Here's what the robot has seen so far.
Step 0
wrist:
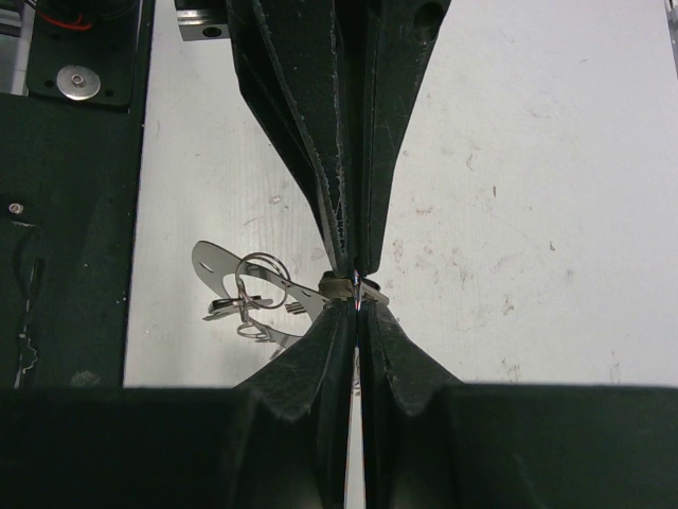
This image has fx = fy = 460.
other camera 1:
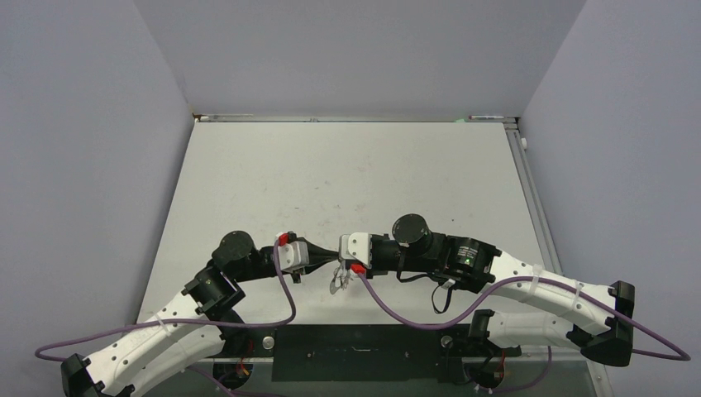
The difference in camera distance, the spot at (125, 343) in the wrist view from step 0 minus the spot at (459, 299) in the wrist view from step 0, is -101mm.
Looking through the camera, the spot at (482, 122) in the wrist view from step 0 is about 503mm away.
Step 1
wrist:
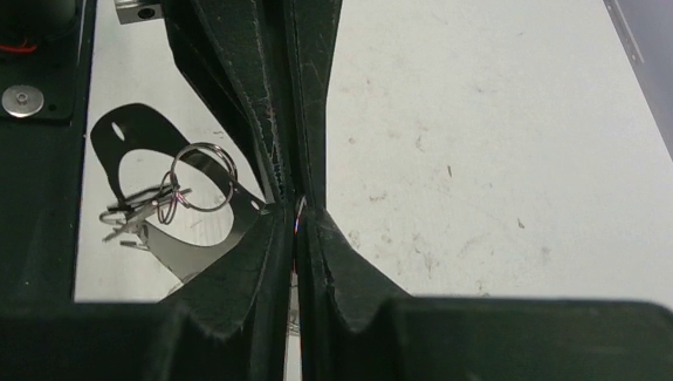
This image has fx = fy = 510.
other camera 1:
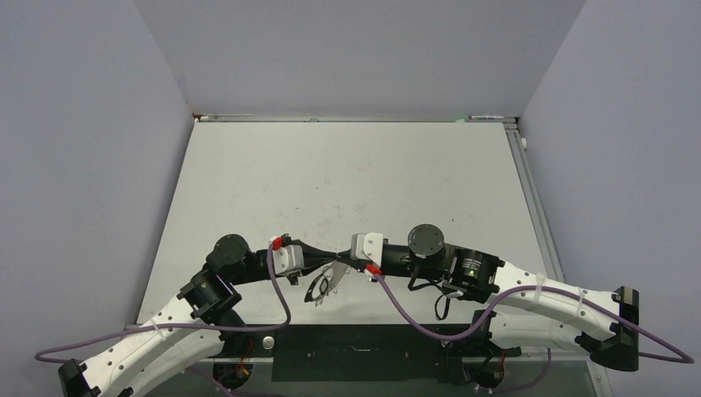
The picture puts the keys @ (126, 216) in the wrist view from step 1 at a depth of 386mm.
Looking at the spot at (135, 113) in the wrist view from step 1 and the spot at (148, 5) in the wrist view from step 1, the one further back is the spot at (135, 113) in the wrist view from step 1.
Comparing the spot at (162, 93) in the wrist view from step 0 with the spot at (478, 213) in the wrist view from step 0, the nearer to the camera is the spot at (162, 93) in the wrist view from step 0.
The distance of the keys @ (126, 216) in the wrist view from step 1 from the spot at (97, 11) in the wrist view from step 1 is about 200mm.
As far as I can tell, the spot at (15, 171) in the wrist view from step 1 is 363mm from the camera.
